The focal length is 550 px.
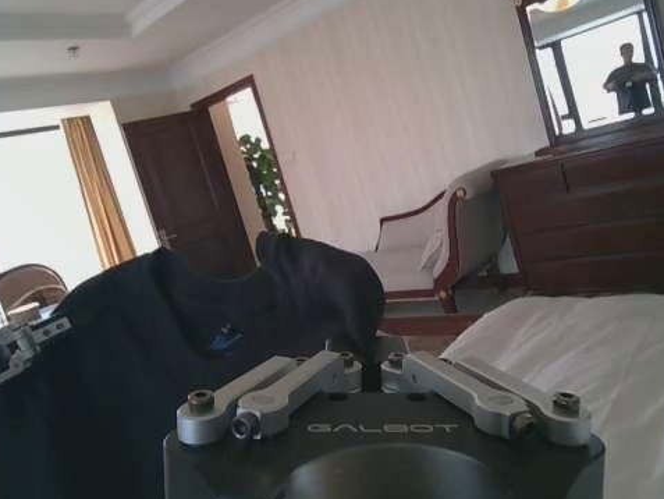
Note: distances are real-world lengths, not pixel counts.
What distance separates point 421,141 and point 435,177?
0.277 metres

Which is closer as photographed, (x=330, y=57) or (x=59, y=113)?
(x=330, y=57)

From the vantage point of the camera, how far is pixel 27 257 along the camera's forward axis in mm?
4983

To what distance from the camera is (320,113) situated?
4.322 metres

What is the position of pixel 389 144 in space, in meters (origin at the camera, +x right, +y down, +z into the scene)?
(0.426, -0.785, 4.026)

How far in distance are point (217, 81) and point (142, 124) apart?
0.777 metres

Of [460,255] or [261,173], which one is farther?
[261,173]

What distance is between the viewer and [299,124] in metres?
4.492

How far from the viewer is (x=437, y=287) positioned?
10.699 ft

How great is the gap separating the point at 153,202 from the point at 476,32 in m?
3.081

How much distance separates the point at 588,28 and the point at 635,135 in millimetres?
711

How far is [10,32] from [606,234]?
3679mm

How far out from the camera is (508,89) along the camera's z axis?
335.9 cm

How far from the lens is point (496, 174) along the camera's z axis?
3.095 meters

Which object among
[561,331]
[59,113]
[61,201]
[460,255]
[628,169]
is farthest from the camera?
[61,201]

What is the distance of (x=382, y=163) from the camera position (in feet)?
13.502

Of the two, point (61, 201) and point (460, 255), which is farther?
point (61, 201)

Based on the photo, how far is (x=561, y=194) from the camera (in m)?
2.904

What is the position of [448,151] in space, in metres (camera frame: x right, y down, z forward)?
(0.812, -0.683, 3.746)

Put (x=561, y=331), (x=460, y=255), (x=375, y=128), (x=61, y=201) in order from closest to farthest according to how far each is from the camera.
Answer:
(x=561, y=331) < (x=460, y=255) < (x=375, y=128) < (x=61, y=201)

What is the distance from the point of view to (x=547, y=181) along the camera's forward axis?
2.925m

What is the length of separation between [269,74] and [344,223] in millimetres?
1401

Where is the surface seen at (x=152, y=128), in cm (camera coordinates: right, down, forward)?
(-162.3, -109.4, 489.5)
